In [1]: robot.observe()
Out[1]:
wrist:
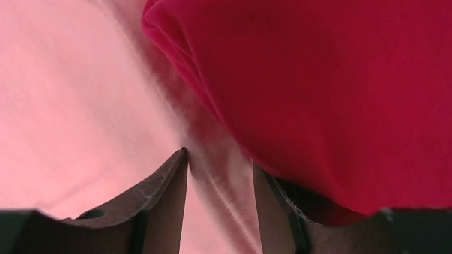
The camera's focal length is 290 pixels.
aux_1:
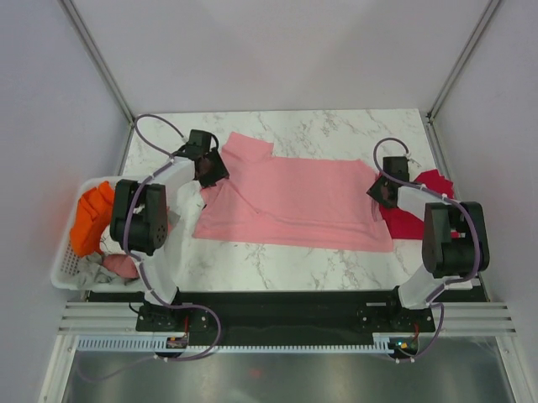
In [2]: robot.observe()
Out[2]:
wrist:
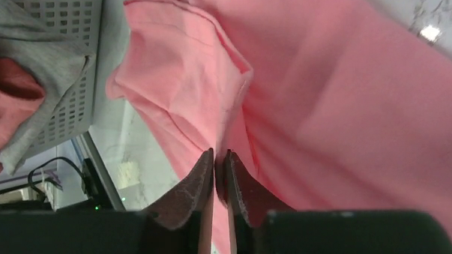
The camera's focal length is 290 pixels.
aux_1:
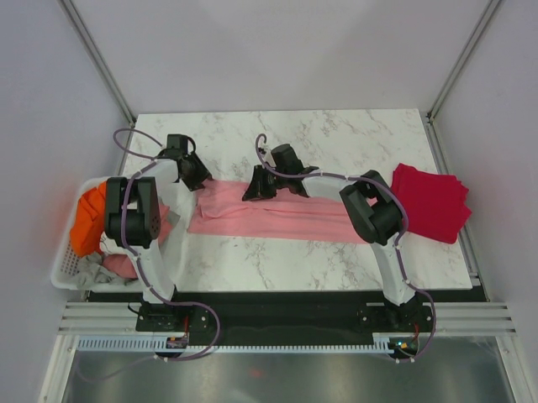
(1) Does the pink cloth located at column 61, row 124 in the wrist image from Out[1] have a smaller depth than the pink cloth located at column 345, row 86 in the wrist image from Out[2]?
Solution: no
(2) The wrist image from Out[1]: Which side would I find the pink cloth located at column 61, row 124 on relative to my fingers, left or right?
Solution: left
